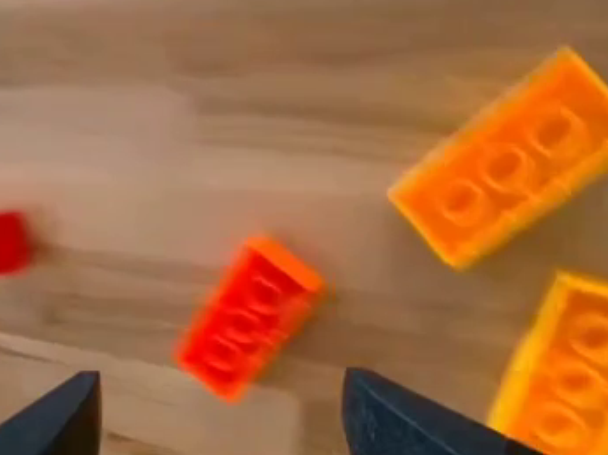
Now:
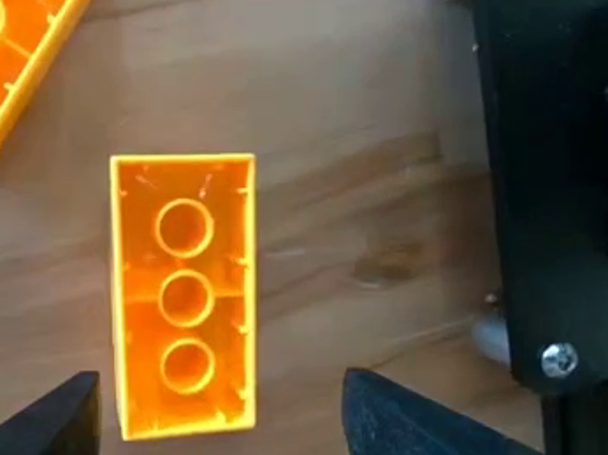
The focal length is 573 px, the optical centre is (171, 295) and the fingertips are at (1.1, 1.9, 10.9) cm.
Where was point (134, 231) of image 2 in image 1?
[556, 328]
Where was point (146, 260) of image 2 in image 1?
[559, 348]
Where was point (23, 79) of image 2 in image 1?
[519, 211]
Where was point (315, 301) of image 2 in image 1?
out of view
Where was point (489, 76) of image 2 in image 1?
out of view
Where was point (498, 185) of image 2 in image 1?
out of view
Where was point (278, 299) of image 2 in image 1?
out of view
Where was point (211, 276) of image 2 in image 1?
[605, 377]
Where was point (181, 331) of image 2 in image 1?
[564, 404]
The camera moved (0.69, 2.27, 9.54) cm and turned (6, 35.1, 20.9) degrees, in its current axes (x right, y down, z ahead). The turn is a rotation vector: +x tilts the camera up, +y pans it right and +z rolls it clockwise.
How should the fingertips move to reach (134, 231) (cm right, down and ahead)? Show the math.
Same point in image 1: (556, 328)
Lens distortion: small
With the camera's turn undone = (556, 328) rotated by (-6, -35.1, -20.9) degrees = (165, 320)
Disparity in y = 320 - 231 = 89 px
Pixels from centre = 320 - 295 = 25 px
Depth = (focal length · move down - pixels from centre · move ahead) / disparity = (573 · 2.27 - 25 · 9.54) / 89 = (1300.71 - 238.5) / 89 = 1062.21 / 89 = 11.9 cm
Right of the camera = (x - centre x) · depth / focal length = (134 - 171) · 11.9 / 573 = -0.8 cm
Down from the camera = (y - centre y) · depth / focal length = (231 - 295) · 11.9 / 573 = -1.3 cm
From the fingertips = (right, down, depth) - fingertips = (-0.8, -1.3, 11.9) - (1.1, 1.9, 10.9) = (-1.9, -3.2, 1.0) cm
Between the fingers? no
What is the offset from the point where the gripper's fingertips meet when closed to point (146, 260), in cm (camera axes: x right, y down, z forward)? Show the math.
Same point in image 1: (559, 348)
Lens distortion: small
With the camera's turn undone = (559, 348) rotated by (-6, -35.1, -20.9) degrees = (173, 335)
Disparity in y = 335 - 260 = 75 px
Pixels from centre = 335 - 295 = 40 px
Depth = (focal length · move down - pixels from centre · move ahead) / disparity = (573 · 2.27 - 40 · 9.54) / 75 = (1300.71 - 381.6) / 75 = 919.11 / 75 = 12.3 cm
Right of the camera = (x - centre x) · depth / focal length = (146 - 171) · 12.3 / 573 = -0.5 cm
Down from the camera = (y - centre y) · depth / focal length = (260 - 295) · 12.3 / 573 = -0.8 cm
From the fingertips = (right, down, depth) - fingertips = (-0.5, -0.8, 12.3) - (1.1, 1.9, 10.9) = (-1.6, -2.7, 1.4) cm
Between the fingers? no
